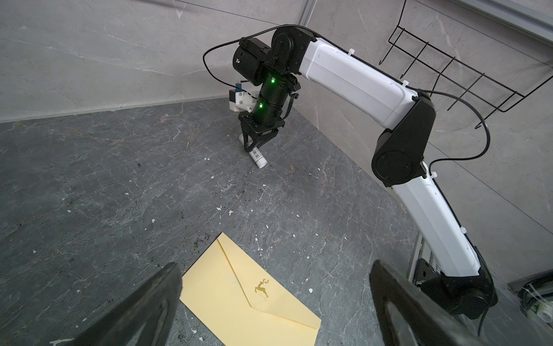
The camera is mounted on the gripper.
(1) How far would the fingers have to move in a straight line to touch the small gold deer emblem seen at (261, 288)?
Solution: 27.1 centimetres
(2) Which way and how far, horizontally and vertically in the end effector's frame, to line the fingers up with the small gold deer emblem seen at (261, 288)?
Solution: left: 2.2 centimetres, down: 23.1 centimetres
